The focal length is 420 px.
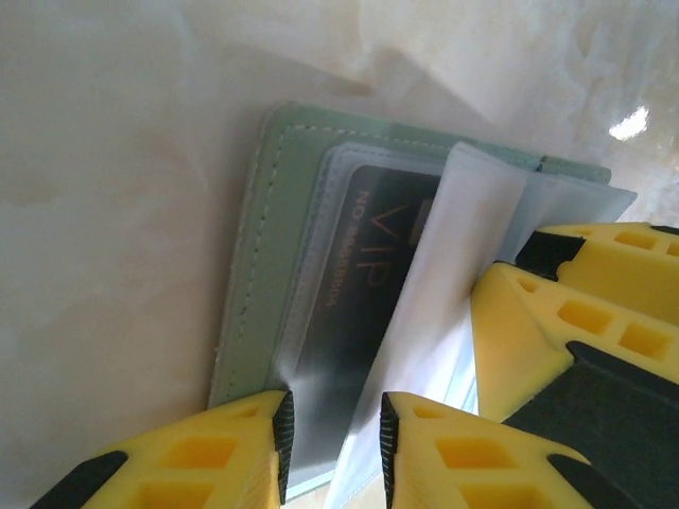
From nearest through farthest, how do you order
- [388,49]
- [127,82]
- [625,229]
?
[127,82] → [388,49] → [625,229]

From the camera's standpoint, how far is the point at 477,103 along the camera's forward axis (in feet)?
0.332

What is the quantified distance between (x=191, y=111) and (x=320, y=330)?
0.052 meters

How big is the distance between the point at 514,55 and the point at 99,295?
105mm

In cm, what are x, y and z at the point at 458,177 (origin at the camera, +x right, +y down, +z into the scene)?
(2.9, -1.8, 9.5)

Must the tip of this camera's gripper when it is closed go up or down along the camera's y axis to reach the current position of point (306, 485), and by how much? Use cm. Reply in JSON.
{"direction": "down", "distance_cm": 3.1}

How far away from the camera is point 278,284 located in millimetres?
80

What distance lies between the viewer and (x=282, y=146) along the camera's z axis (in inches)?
2.74

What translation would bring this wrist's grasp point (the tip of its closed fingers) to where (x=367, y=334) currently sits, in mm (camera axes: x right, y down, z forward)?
(8, -15, 11)

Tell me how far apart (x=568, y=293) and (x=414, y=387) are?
0.050 meters

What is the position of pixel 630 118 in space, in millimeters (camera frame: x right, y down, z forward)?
(118, -55, 163)

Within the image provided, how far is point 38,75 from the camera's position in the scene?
49mm

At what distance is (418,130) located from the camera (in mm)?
90

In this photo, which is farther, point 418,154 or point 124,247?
point 418,154

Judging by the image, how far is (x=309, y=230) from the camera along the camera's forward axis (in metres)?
0.079

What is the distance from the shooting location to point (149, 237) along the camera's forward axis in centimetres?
6.5

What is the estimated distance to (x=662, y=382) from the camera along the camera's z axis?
0.246 feet

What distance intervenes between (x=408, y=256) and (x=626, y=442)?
0.056 meters

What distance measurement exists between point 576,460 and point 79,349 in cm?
7.9

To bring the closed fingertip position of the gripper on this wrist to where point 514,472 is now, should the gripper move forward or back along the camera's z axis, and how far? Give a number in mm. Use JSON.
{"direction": "back", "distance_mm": 34}

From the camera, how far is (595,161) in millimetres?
159

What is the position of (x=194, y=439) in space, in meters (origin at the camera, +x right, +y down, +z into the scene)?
(-0.024, 0.031, 0.071)

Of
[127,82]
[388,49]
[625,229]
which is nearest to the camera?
[127,82]

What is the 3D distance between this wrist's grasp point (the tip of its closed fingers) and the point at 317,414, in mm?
15

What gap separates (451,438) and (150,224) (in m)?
0.060

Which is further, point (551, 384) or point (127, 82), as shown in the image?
point (551, 384)

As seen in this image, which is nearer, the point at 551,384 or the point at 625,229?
the point at 551,384
